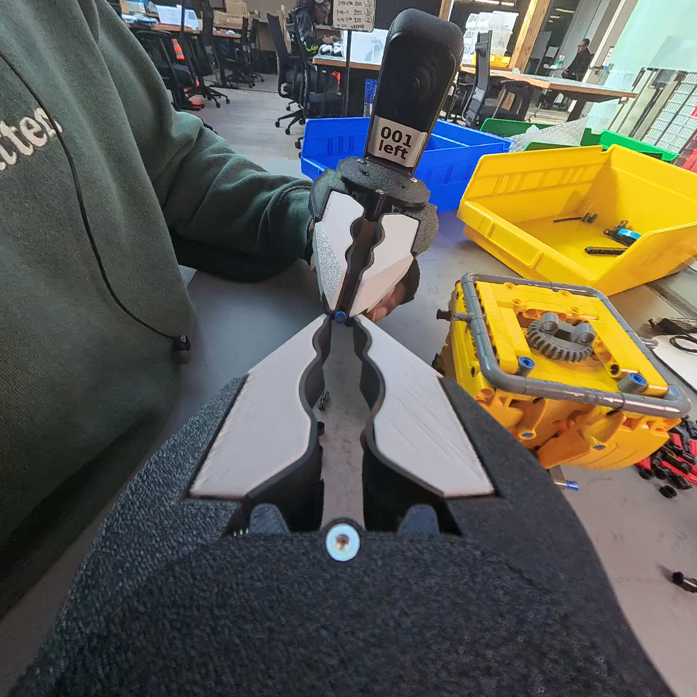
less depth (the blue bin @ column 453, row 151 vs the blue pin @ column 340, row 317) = the blue pin
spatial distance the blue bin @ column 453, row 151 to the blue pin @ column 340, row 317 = 41.7 cm
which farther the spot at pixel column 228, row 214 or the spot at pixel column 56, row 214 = the spot at pixel column 228, row 214
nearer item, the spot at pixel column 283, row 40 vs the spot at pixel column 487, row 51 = the spot at pixel column 487, row 51
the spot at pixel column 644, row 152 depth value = 57.6 cm
